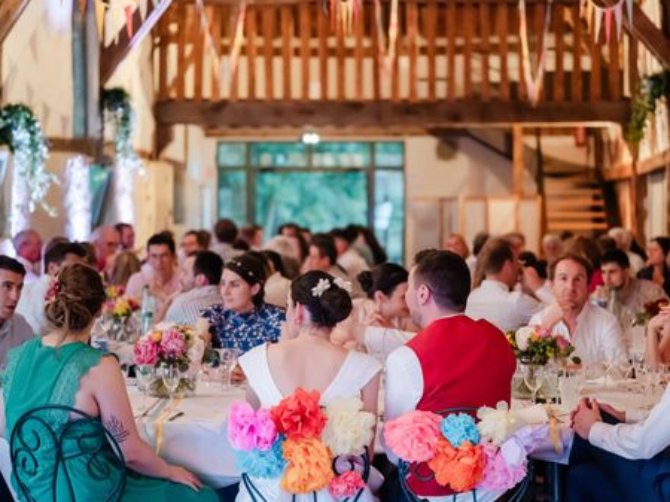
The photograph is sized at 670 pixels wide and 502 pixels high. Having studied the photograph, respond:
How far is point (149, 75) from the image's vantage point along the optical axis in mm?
14959

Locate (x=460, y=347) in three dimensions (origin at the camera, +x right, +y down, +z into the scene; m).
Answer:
(0.42, 0.32, 4.00)

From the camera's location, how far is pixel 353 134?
1775 centimetres

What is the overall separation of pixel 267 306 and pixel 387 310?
720 millimetres

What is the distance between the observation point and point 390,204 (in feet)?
59.5

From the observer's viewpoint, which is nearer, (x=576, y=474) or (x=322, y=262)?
(x=576, y=474)

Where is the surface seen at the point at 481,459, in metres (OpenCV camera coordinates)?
(0.45, 0.64, 3.69)

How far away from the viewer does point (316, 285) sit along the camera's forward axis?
4.13 metres

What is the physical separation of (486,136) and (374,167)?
172cm

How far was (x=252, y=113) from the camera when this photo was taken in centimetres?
1409

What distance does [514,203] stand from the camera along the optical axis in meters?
16.2

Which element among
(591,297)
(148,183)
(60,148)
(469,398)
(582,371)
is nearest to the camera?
(469,398)

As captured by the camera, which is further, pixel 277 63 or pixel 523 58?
pixel 277 63

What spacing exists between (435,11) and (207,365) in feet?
31.5

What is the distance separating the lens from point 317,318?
13.5 feet

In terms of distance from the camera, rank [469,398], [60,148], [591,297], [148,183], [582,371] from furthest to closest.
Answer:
[148,183], [60,148], [591,297], [582,371], [469,398]

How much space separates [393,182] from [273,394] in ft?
46.7

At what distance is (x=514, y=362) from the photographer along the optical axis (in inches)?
161

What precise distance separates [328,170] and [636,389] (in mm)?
13405

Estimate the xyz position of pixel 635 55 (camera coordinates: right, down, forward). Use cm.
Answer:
(347, -225, 1403)

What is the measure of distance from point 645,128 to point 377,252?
3691 millimetres

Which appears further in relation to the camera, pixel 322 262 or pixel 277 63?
pixel 277 63

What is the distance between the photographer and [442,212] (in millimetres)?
17595
